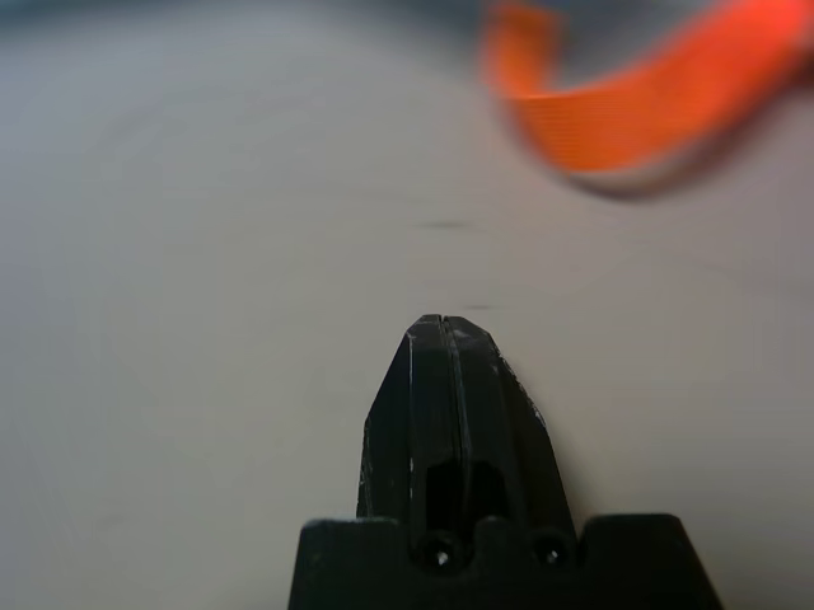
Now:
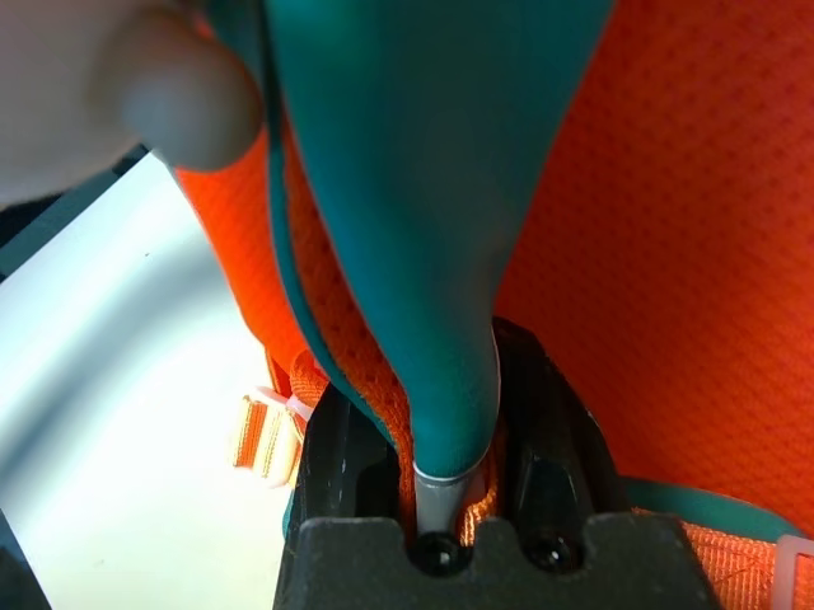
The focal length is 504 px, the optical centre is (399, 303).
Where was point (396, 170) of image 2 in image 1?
out of view
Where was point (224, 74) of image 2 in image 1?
out of view
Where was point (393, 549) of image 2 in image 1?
on the gripper
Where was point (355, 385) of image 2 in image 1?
moved
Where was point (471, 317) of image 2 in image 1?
moved
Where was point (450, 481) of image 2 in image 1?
out of view
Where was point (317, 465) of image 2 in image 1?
on the gripper
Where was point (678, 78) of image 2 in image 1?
out of view
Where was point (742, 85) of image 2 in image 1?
out of view
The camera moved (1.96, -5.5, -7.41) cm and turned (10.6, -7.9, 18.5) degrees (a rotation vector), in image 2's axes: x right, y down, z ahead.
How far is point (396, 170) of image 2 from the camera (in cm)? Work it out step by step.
Match in image 1: out of view, so can't triangulate
Depth by eye: about 6.5 cm
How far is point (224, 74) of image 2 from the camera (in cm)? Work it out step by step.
Match in image 1: out of view, so can't triangulate
Depth by eye: about 6.1 cm
